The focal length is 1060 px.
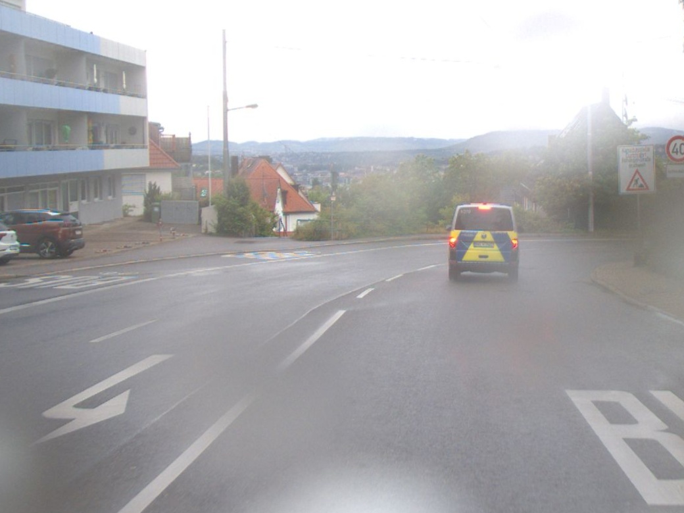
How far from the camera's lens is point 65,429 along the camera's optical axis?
26.1ft

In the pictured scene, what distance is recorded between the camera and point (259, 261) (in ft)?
113

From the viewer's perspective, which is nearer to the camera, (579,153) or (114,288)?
(114,288)

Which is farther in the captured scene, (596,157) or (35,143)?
(596,157)

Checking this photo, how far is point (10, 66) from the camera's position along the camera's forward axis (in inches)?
1802

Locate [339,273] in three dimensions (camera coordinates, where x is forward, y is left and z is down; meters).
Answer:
(28.39, 0.05, 0.43)

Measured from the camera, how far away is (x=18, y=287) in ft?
79.2

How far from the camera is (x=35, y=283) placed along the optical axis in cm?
2531

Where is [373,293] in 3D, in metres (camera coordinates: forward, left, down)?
(21.22, -0.64, 0.70)

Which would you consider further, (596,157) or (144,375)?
(596,157)

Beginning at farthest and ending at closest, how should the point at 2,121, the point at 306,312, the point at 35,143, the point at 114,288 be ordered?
the point at 35,143, the point at 2,121, the point at 114,288, the point at 306,312

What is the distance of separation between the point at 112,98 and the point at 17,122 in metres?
11.3

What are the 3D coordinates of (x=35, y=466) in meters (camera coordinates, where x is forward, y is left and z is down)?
(6.98, 1.91, 1.25)

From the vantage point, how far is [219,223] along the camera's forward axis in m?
55.4

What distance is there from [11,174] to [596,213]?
1537 inches

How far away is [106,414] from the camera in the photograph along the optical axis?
855cm

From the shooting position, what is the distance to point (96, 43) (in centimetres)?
5430

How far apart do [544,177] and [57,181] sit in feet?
100

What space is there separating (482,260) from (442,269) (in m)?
3.27

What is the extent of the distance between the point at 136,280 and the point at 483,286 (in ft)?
27.2

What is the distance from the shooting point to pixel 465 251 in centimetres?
2673

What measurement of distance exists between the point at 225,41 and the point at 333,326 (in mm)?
42022

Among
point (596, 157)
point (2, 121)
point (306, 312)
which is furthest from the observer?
point (596, 157)
